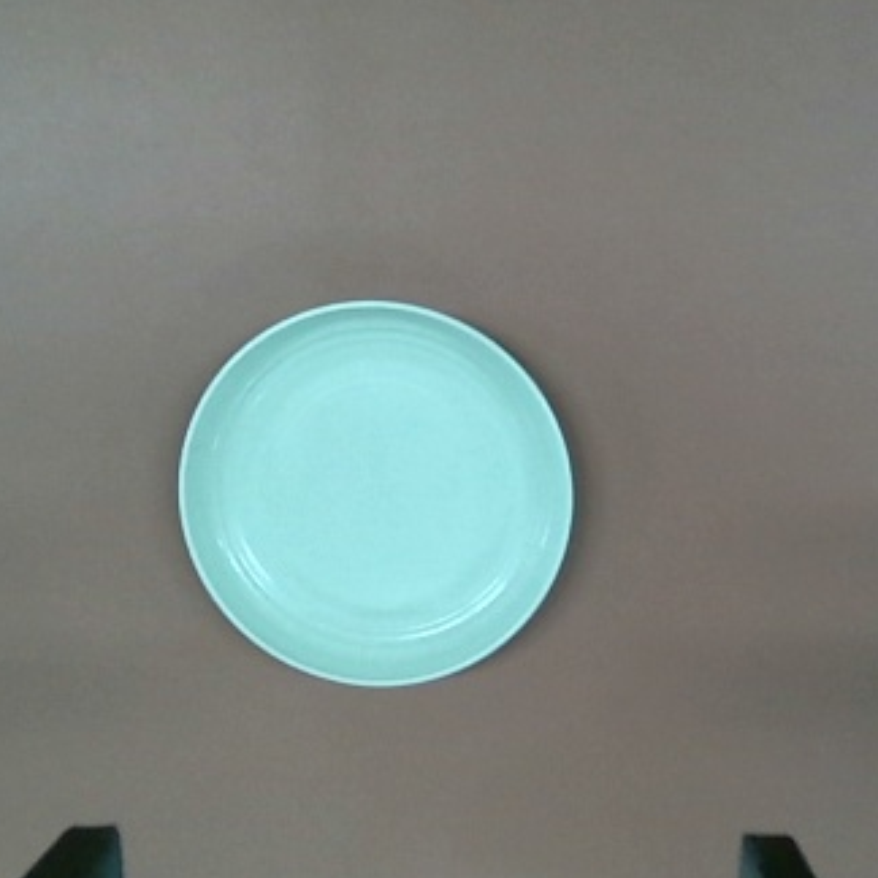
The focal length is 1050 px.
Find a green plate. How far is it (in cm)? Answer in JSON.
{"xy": [375, 470], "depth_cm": 54.5}
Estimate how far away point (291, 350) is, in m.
0.526
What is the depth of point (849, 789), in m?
0.578
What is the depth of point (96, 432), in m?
0.552
